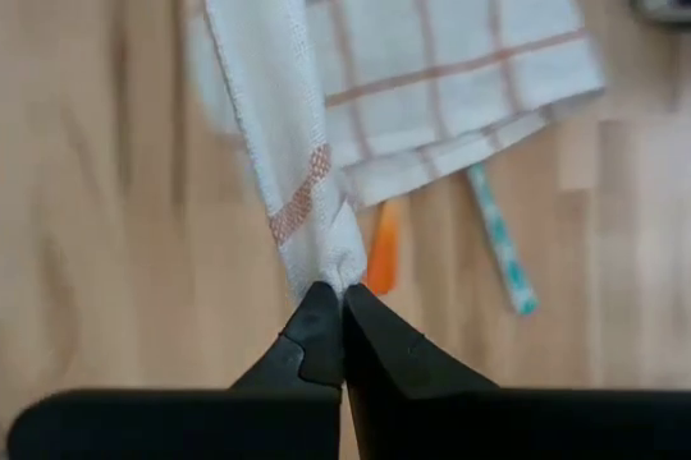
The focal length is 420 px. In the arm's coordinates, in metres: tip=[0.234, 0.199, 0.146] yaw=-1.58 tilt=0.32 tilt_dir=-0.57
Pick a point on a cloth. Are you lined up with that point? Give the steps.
Cloth: at (384, 90)
Where the gripper would land: (278, 239)
Error right in the image: about 0.066 m
Error up in the image: about 0.093 m
Image right, in the arm's axes = (cos(yaw), sin(yaw)) = (cos(-1.58), sin(-1.58)) = (-0.009, -1.000)
Image up, in the arm's axes = (-sin(yaw), cos(yaw)) = (1.000, -0.009)
Move = error right * image right + error up * image up = 0.066 * (-0.009, -1.000) + 0.093 * (1.000, -0.009) = (0.092, -0.067) m
Target = tip + move = (0.234, 0.199) + (0.092, -0.067) = (0.326, 0.132) m
Length of the move = sqrt(0.092^2 + (-0.067)^2) = 0.114 m
Lined up (within 0.02 m)? 0.114 >= 0.02, so no
